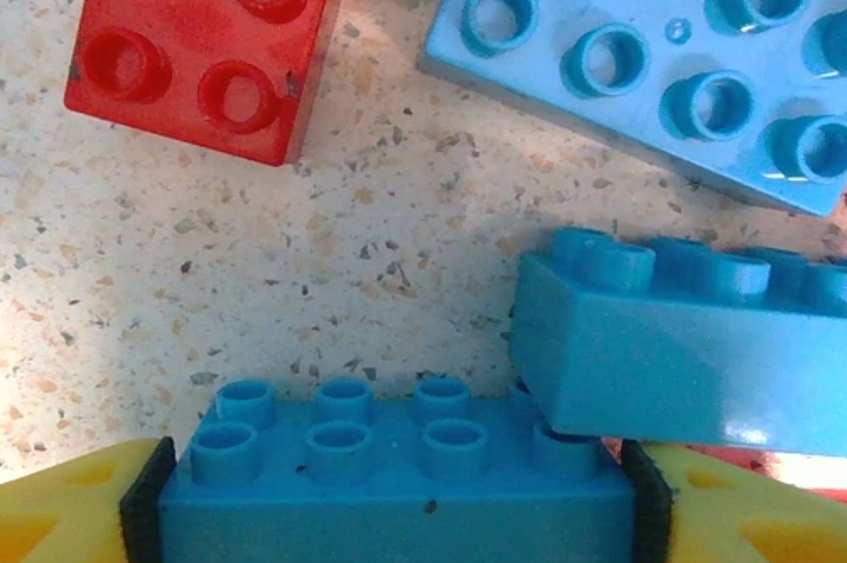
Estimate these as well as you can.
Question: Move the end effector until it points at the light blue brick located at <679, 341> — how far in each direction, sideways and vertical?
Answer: right by 3.6cm / up by 2.3cm

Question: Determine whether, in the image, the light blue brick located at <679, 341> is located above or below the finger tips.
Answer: above

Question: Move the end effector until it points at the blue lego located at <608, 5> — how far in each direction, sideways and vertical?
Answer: right by 2.8cm / up by 6.1cm

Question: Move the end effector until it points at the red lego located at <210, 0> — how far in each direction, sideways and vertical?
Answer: left by 2.6cm / up by 6.2cm

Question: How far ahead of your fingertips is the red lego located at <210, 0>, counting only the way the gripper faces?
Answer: approximately 2.5cm

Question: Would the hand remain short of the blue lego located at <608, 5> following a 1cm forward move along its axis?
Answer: yep

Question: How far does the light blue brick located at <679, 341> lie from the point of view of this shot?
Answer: approximately 8.3cm

